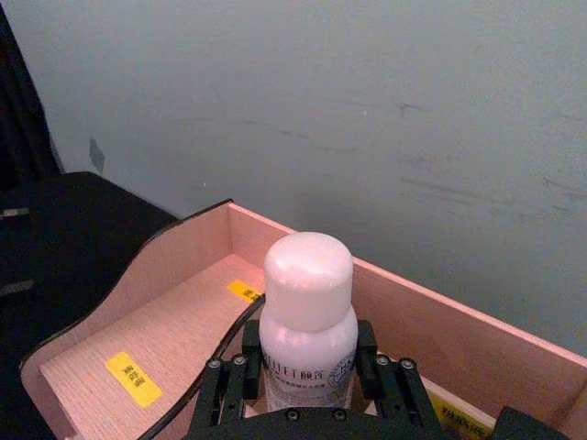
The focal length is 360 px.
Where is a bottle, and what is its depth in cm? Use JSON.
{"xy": [308, 318], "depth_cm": 12.9}
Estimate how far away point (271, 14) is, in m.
0.32
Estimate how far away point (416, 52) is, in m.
0.26
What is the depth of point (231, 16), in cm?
35.2
